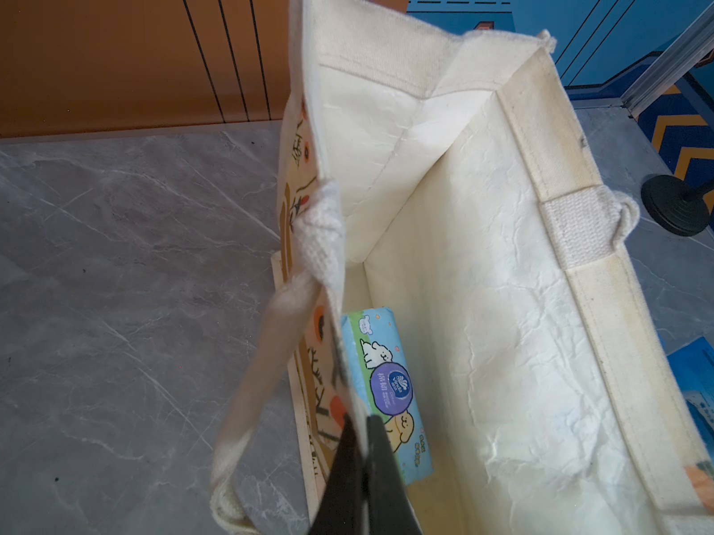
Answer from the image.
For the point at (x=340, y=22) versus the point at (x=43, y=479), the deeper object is the point at (x=43, y=479).
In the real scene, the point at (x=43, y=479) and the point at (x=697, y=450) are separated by 0.488 m, point to point.
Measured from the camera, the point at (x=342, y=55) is 0.128 m away.
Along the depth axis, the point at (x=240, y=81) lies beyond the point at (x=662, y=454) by 0.314 m.
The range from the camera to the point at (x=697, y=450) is 0.122 m.
